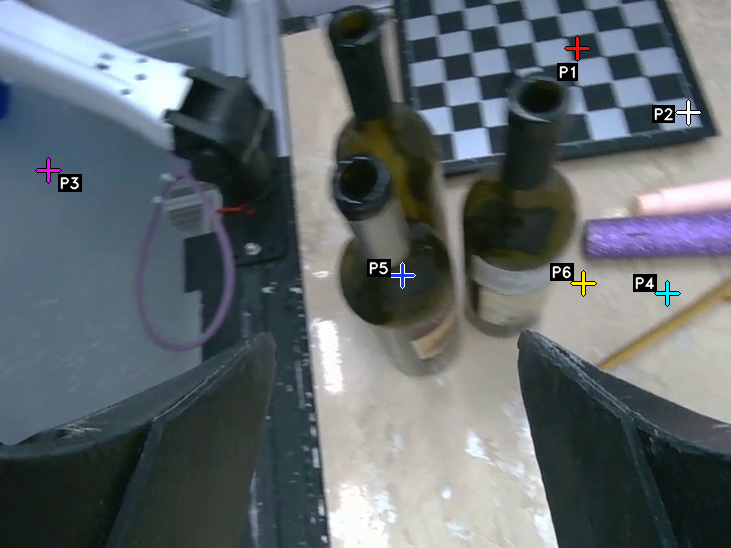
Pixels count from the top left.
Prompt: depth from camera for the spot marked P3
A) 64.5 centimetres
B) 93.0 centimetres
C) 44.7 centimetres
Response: A) 64.5 centimetres

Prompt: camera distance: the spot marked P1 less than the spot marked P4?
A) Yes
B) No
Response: B) No

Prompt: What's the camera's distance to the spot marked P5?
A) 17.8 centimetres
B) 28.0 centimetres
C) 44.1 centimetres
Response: B) 28.0 centimetres

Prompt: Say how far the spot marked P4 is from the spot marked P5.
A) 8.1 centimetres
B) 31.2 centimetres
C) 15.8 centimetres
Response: B) 31.2 centimetres

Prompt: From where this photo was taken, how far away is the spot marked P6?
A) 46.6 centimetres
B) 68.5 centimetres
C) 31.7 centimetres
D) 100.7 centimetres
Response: A) 46.6 centimetres

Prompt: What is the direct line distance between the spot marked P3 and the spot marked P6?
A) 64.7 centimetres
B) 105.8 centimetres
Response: A) 64.7 centimetres

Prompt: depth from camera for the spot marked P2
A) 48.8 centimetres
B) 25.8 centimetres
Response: A) 48.8 centimetres

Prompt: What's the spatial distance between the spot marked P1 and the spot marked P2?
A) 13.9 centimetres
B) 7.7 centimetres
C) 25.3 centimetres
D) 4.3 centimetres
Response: A) 13.9 centimetres

